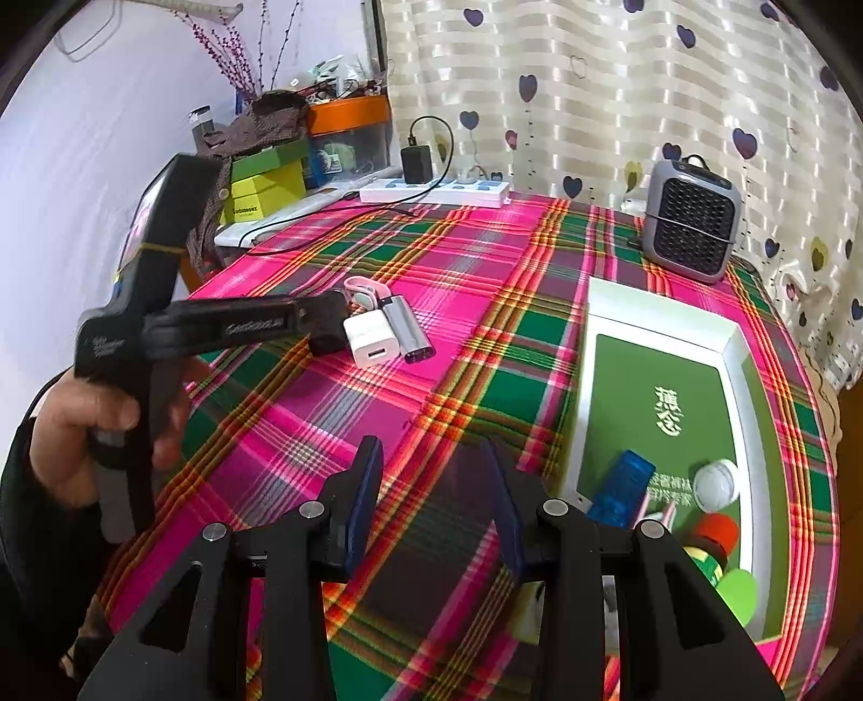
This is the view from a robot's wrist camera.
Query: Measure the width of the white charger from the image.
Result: 3.2 cm
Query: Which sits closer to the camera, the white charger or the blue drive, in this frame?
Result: the blue drive
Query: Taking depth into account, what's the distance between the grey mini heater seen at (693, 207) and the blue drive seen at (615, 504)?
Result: 32.8 cm
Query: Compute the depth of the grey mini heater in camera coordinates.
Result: 24.4 cm
